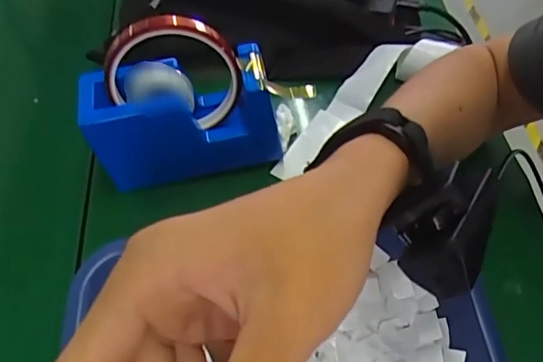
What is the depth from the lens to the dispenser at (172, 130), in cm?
36.0
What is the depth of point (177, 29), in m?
0.332
